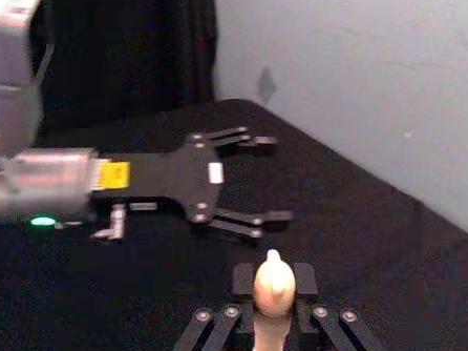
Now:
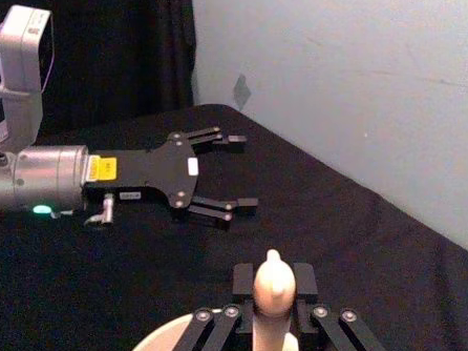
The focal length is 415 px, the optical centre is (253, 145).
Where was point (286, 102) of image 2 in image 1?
[316, 99]
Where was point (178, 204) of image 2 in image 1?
[199, 218]
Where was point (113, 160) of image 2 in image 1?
[125, 165]
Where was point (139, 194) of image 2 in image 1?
[153, 205]
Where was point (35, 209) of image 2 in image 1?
[34, 221]
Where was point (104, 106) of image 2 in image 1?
[122, 105]
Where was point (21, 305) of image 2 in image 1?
[24, 326]
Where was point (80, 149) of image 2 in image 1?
[86, 152]
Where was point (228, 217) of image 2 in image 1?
[255, 233]
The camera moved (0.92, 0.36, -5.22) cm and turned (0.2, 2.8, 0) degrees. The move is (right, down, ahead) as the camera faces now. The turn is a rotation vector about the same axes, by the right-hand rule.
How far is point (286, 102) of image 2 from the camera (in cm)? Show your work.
Same point in image 1: (316, 99)
Lens distortion: small
With the camera's turn undone = (316, 99) rotated by (-0.2, -2.8, 0) degrees = (295, 101)
Parallax in x = 295 - 286 = 9 px, too small to triangulate
Depth ~ 71.3 cm
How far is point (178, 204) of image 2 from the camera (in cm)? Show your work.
Same point in image 1: (199, 218)
Lens distortion: small
With the camera's turn undone = (199, 218) rotated by (-0.2, -2.8, 0) degrees = (178, 220)
Parallax in y = 220 - 204 = 16 px
Pixels from centre = 220 - 145 = 75 px
Depth = (focal length * move down - pixels from centre * move ahead) / parallax = (415 * 0.36 - 75 * (-5.22)) / 16 = (149.4 - (-391.5)) / 16 = 540.9 / 16 = 33.8 cm
